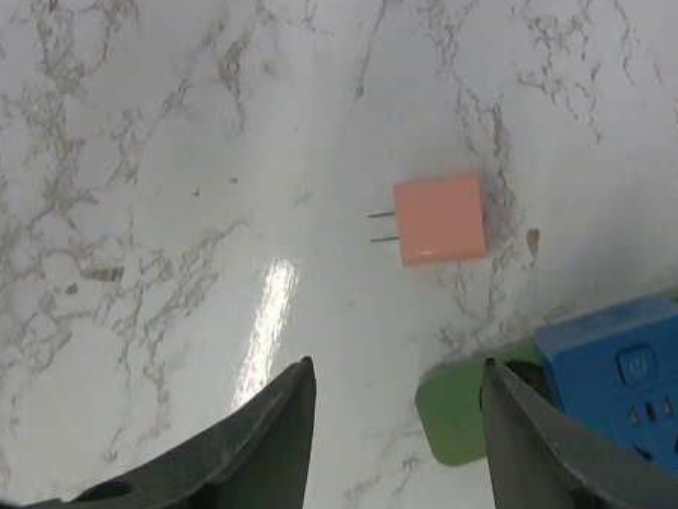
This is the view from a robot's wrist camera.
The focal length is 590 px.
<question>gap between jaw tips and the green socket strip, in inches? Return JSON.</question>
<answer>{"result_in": 5.7}</answer>
